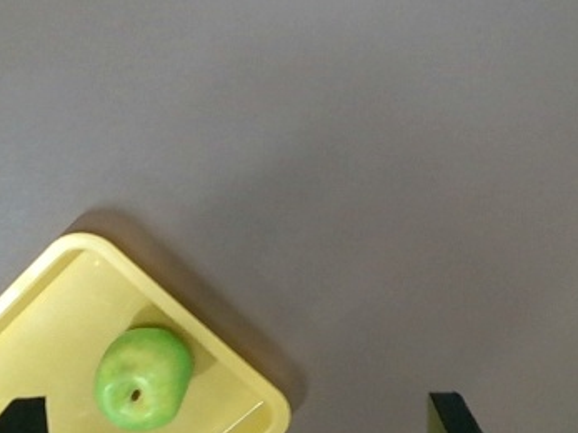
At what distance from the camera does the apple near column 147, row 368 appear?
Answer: 51.2cm
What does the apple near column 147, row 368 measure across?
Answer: 7.1cm
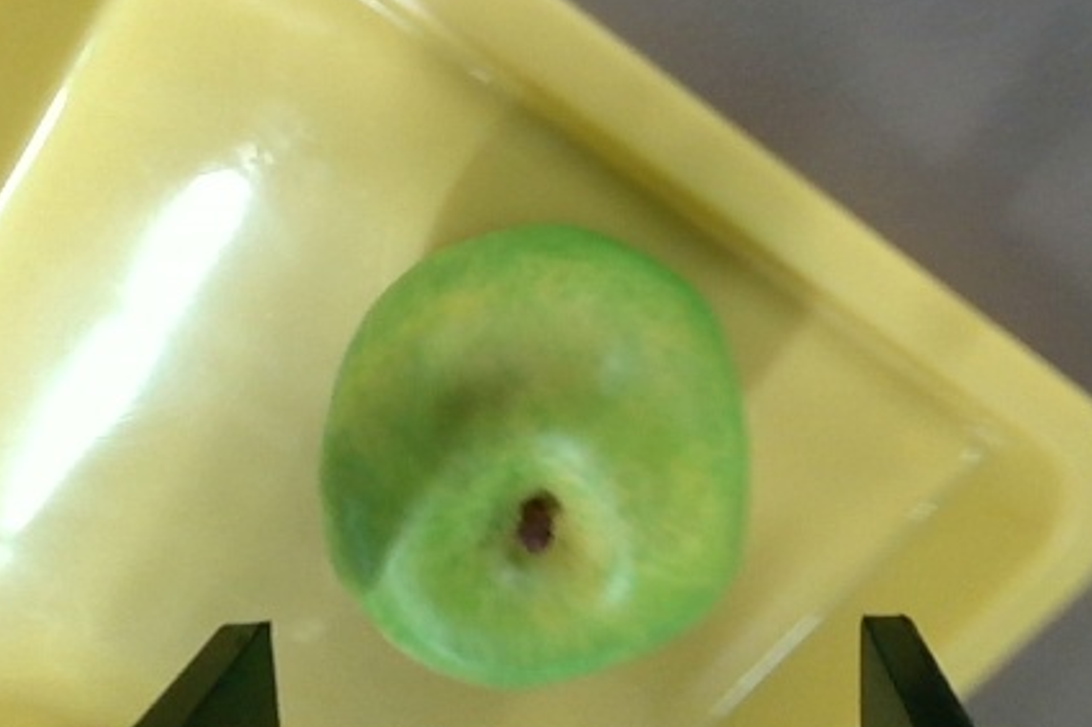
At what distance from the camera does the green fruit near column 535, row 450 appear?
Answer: 15.7cm
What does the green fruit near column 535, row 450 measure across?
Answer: 7.1cm
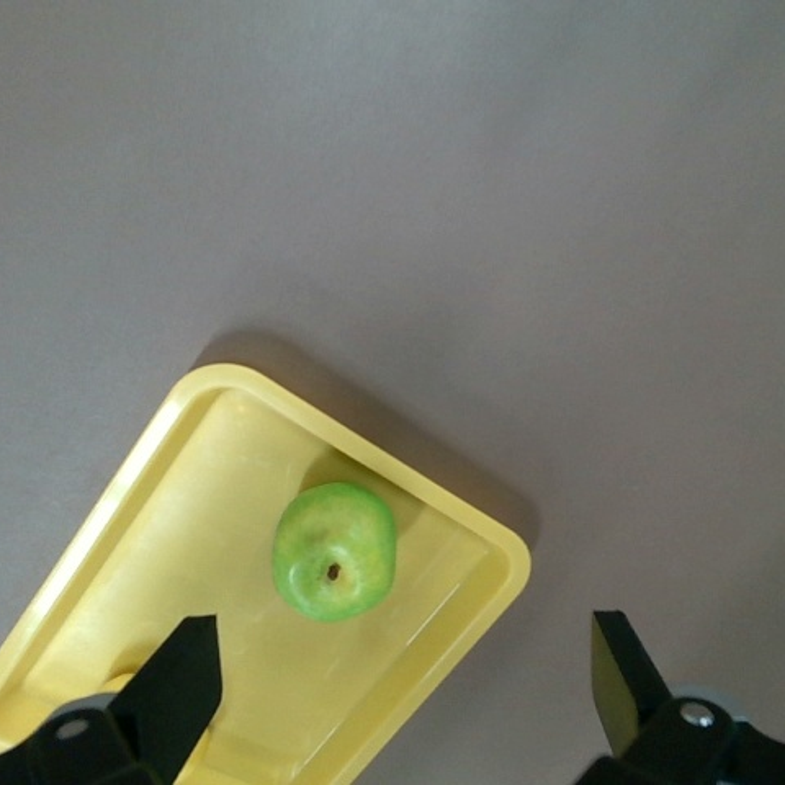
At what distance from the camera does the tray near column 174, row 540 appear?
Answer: 41.8cm
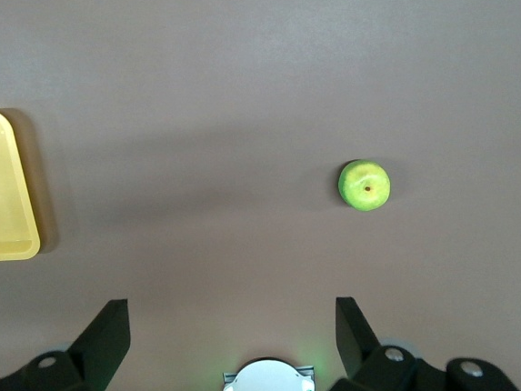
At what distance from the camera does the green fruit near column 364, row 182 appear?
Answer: 54.3cm
